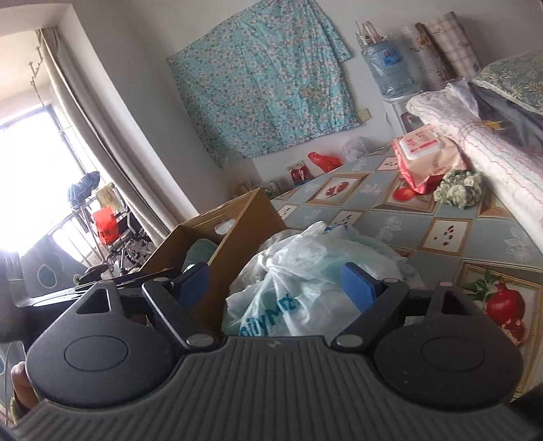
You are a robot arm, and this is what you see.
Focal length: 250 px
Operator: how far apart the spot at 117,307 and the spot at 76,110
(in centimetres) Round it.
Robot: It's about 205 cm.
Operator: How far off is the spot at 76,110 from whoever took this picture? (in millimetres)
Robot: 1335 mm or so.
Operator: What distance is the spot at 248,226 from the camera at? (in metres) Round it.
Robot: Around 0.44 m.
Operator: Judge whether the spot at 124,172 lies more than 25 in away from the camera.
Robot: yes
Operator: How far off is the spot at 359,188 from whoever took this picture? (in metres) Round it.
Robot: Roughly 0.54 m from the viewpoint.
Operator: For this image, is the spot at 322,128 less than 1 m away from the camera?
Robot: no
